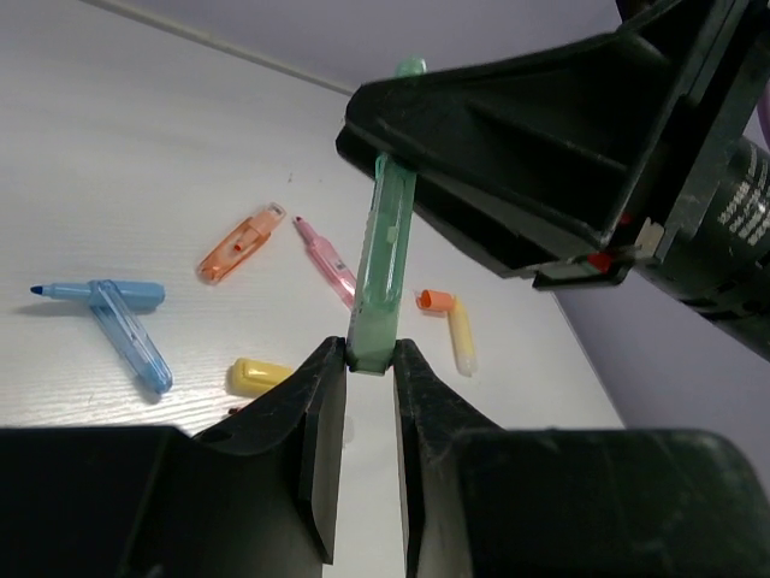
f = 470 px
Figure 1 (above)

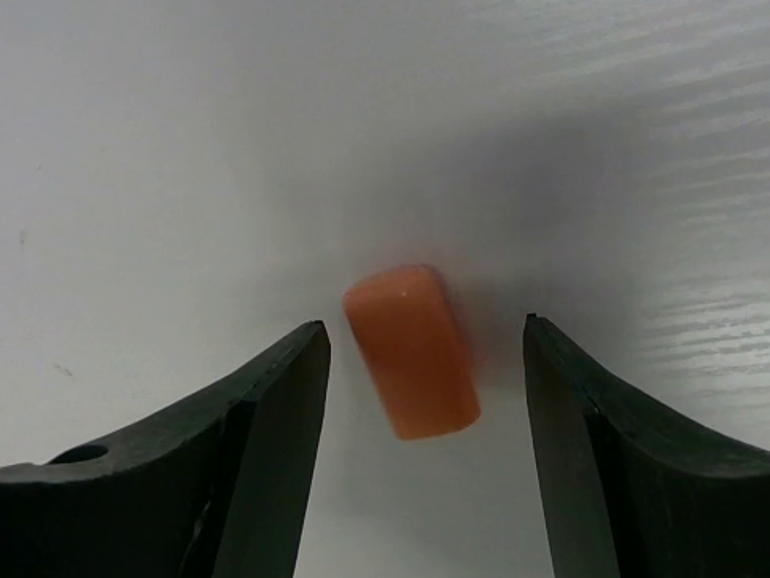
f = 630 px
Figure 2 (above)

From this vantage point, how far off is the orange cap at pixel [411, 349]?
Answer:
0.152 metres
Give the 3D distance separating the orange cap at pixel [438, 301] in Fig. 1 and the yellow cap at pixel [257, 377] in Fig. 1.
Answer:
0.249 metres
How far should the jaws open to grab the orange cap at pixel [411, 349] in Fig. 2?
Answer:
0.027 metres
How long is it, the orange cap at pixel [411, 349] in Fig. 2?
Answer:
0.043 metres
